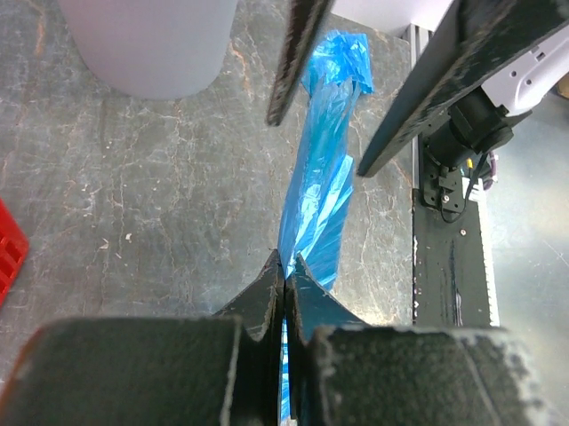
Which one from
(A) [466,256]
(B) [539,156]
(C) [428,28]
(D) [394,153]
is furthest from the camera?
(C) [428,28]

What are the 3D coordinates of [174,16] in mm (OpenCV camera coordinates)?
(-116, -199, 347)

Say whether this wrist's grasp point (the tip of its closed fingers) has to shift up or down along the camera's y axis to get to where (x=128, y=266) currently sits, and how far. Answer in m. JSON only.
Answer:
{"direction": "down", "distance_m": 0.037}

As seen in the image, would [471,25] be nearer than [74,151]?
Yes

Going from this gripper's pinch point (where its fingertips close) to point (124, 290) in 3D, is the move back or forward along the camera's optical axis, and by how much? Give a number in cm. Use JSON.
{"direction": "forward", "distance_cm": 21.0}

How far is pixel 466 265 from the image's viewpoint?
48.7 centimetres

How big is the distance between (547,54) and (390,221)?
252 millimetres

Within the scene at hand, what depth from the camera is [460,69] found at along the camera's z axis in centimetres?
9.7

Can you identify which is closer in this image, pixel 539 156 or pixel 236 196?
pixel 236 196

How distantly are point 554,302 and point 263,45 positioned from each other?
0.588 m

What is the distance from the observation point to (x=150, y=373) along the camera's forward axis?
0.100 feet

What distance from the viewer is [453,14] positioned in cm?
10.7

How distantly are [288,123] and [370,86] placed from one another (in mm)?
152

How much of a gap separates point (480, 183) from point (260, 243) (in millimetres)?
384

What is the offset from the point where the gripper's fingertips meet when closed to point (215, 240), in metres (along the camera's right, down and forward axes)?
(-0.084, 0.012, 0.257)

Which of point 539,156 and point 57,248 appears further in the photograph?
point 539,156

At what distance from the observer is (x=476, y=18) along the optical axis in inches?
3.56

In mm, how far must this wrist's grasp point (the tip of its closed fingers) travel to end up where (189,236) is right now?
275

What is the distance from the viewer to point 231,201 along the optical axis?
1.413 feet

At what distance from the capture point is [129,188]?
40.2 cm

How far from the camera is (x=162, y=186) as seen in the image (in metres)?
0.414

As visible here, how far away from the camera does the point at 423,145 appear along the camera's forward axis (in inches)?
21.36

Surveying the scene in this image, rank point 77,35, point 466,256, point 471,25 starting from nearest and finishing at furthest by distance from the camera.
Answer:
point 471,25, point 77,35, point 466,256

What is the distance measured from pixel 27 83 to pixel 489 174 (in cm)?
67.2

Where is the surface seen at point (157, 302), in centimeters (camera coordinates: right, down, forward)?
(-13.8, 9.2, 36.3)

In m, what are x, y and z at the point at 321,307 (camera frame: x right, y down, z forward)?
(0.008, 0.023, 0.087)

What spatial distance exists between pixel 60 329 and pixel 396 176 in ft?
1.719
